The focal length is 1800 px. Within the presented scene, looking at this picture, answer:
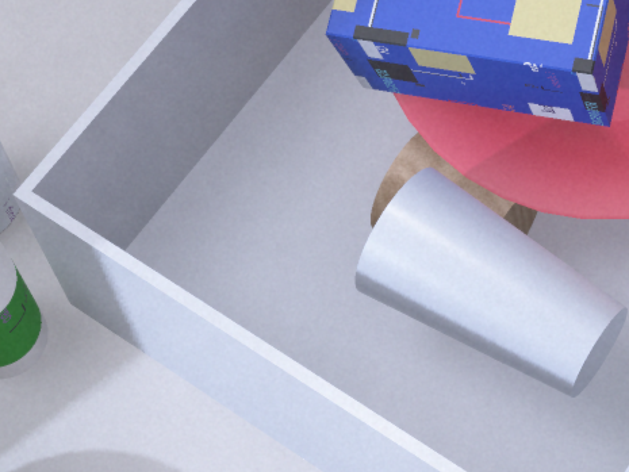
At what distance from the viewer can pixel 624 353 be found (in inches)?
34.46

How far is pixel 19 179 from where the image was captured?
94.8 cm

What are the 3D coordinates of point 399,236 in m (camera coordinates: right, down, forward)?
(0.038, 0.000, 0.798)

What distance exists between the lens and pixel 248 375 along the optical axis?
2.648ft

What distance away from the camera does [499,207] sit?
85.0 cm

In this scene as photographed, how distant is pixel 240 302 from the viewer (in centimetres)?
90.7

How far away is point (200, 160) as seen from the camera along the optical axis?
0.946 meters

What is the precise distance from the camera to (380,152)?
0.938m

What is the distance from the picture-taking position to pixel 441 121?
2.842 feet

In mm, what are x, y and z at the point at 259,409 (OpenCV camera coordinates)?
(-26, 81, 846)

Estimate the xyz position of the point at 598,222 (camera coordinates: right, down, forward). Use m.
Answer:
(0.143, -0.007, 0.908)

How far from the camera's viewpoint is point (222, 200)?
93.4 cm
